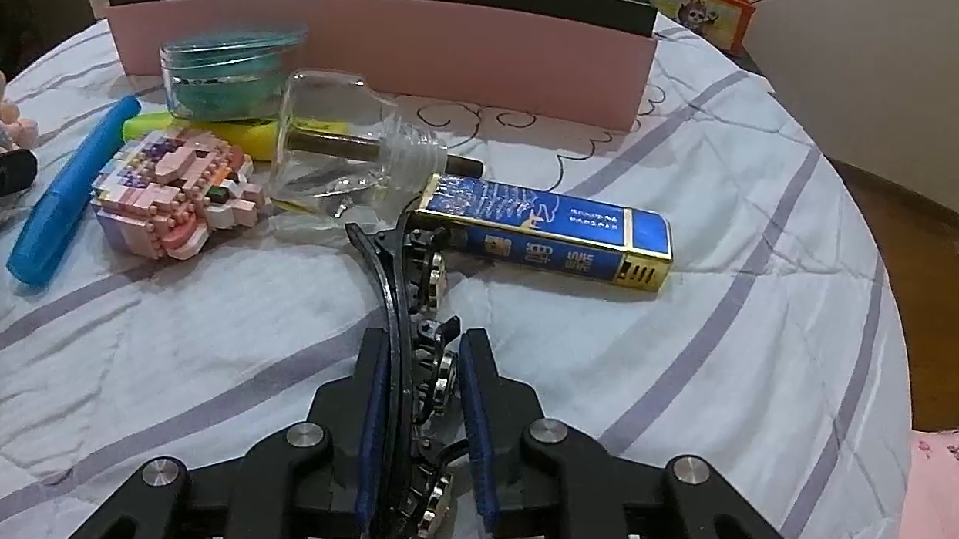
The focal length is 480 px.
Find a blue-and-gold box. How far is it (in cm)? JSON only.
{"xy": [566, 234], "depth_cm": 13.2}
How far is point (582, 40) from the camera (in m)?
0.17
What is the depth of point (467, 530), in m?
0.09
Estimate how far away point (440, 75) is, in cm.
19.8
